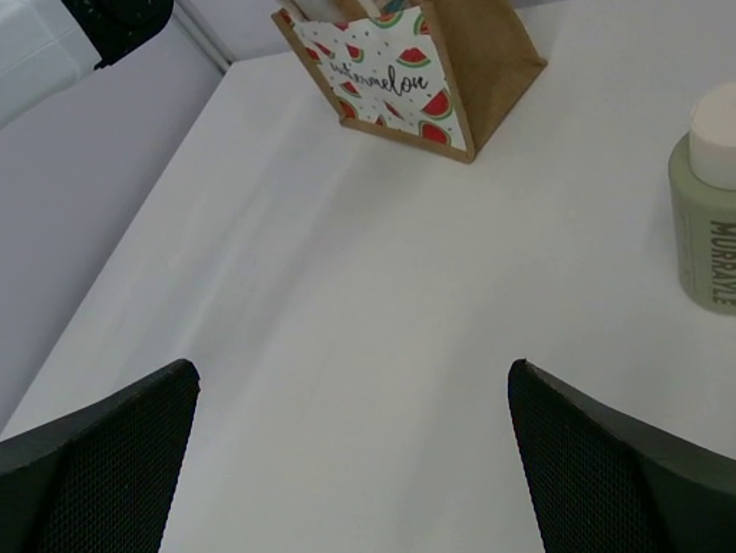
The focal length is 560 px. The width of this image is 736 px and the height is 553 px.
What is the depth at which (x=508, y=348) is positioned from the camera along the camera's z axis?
443 millimetres

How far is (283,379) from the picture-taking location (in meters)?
0.538

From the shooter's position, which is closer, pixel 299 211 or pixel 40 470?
pixel 40 470

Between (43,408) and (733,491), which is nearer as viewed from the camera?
(733,491)

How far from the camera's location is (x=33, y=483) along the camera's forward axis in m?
0.074

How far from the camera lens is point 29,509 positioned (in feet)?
0.240

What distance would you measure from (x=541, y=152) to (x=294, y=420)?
33.7cm

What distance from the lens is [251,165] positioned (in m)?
0.771

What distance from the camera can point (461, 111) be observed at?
0.532 meters

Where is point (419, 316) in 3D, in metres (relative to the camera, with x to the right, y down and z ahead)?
(0.046, 0.036, 0.501)

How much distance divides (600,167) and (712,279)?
17.1cm

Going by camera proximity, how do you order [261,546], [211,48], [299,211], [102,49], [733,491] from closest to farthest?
[733,491], [102,49], [261,546], [299,211], [211,48]

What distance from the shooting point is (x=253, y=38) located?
91.7 centimetres

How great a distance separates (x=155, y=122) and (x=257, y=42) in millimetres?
210

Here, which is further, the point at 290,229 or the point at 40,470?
the point at 290,229

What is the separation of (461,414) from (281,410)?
177mm

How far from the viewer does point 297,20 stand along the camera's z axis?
576 mm

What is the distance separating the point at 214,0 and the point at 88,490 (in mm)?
930

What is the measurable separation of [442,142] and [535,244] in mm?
162

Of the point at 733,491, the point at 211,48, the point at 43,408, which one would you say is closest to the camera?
the point at 733,491

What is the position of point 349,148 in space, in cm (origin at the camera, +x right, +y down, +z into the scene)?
(-2.3, -15.3, 68.4)

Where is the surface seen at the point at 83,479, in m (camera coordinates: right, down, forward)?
(-0.046, 0.033, 0.087)

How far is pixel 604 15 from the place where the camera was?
23.28 inches
